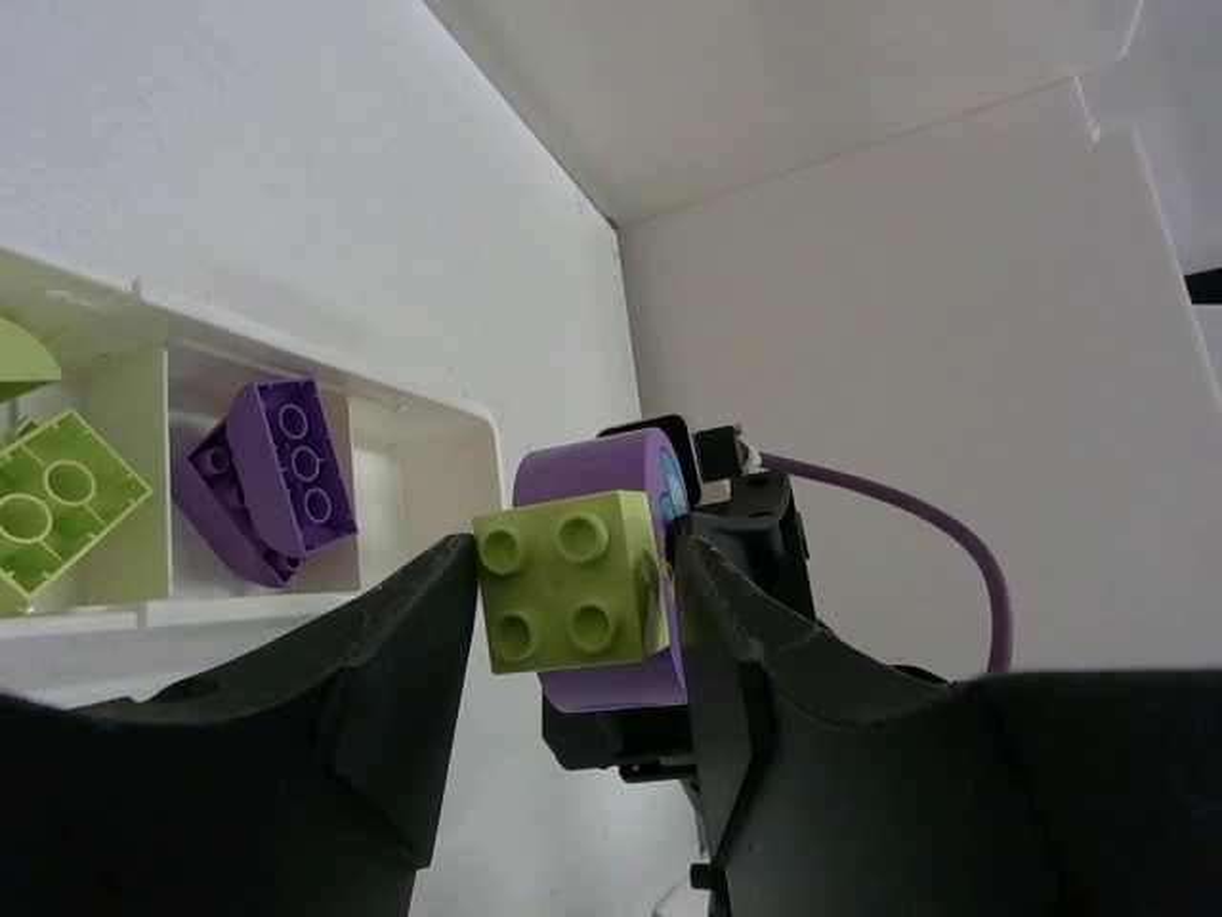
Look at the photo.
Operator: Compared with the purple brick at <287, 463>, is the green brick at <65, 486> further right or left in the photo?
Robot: left
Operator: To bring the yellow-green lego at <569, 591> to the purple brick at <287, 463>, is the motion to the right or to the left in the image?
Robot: left
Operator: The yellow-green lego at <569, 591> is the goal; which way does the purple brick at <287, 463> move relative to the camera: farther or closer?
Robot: closer
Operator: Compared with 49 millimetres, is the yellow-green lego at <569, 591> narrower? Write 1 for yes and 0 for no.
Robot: 1
